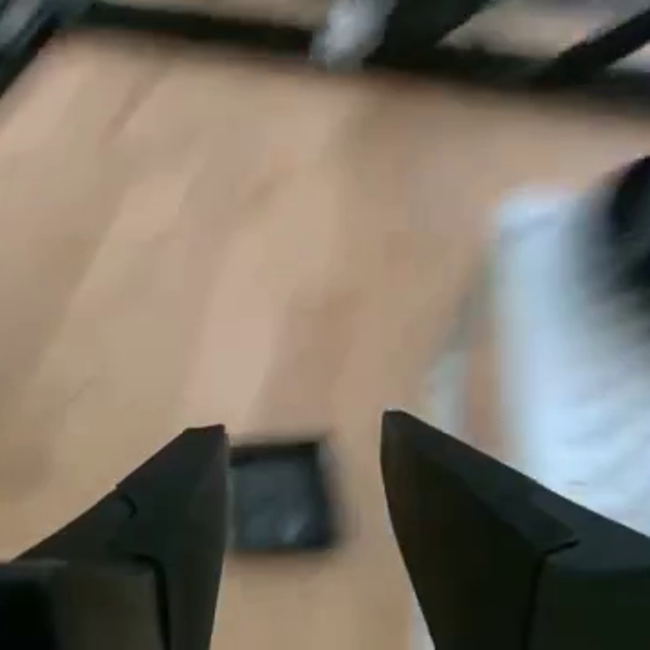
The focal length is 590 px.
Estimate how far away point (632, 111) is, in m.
0.547
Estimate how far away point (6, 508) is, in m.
0.316
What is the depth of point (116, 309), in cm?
39.9
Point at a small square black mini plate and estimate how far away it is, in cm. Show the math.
Pixel: (282, 504)
Edges: (280, 443), (284, 550)
Span in pixels = √((284 - 280)² + (550 - 443)²) = 107 px
Actual span ≈ 5.9 cm
Distance from the camera = focal length × actual span / span in pixels = 590 × 5.9 / 107 = 32.5 cm
